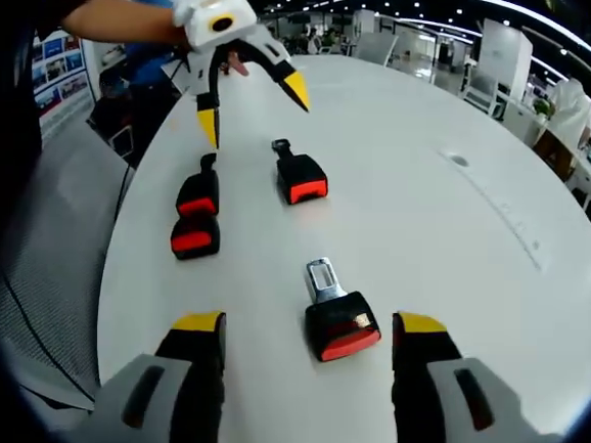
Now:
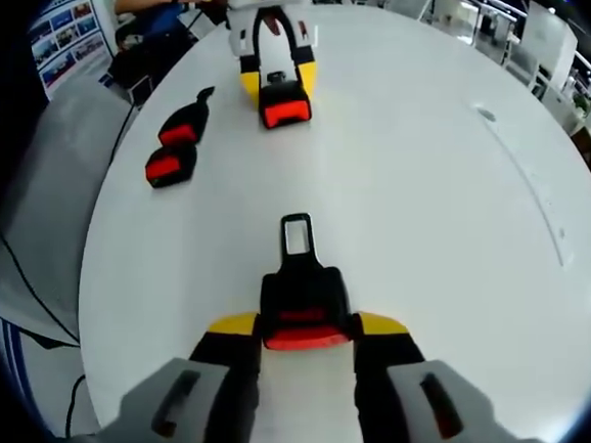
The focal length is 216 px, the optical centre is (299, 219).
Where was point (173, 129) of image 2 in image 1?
[190, 201]
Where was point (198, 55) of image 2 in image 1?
[183, 114]
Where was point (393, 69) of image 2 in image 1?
[373, 126]
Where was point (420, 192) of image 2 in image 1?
[416, 241]
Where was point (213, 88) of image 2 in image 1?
[214, 154]
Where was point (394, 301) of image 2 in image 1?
hidden
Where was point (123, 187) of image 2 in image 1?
[138, 255]
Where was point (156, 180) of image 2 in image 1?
[184, 252]
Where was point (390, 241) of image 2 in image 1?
[401, 284]
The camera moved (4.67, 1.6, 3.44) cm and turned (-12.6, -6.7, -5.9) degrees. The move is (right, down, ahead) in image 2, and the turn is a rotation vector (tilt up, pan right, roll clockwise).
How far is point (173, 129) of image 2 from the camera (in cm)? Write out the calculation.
Same point in image 1: (190, 201)
Lens distortion: too large to triangulate
Depth: about 19.2 cm
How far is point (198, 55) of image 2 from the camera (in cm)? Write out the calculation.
Same point in image 1: (183, 114)
Lens distortion: too large to triangulate
Depth: about 44.6 cm
